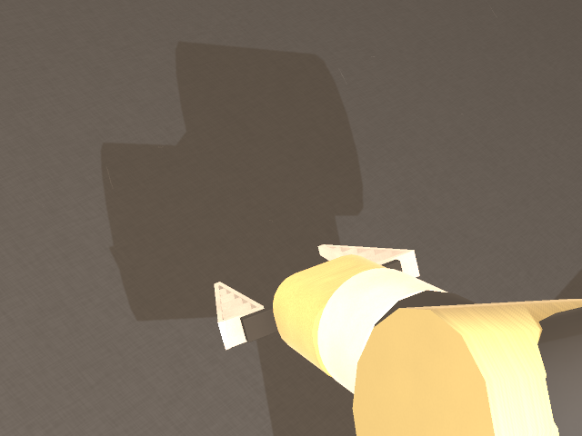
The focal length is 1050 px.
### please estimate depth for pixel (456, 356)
37.8 centimetres

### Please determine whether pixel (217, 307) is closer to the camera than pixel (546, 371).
No

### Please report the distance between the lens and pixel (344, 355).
49.4 centimetres

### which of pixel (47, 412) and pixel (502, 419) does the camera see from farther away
Pixel (47, 412)

